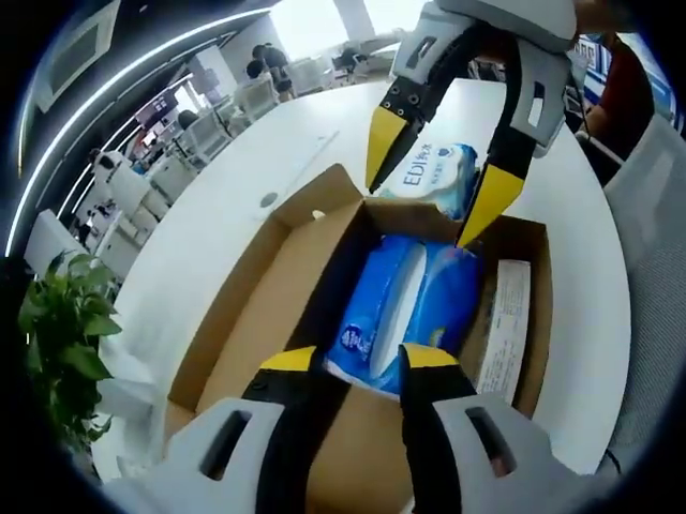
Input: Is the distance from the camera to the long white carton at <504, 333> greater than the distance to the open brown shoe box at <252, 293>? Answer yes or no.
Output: No.
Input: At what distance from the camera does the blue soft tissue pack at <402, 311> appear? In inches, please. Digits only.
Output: 6.0
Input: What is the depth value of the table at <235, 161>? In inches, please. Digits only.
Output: 24.7
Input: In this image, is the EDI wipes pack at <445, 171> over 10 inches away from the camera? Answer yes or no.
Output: No.
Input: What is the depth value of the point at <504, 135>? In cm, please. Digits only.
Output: 8.0
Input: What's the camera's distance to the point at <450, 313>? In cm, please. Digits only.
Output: 14.6
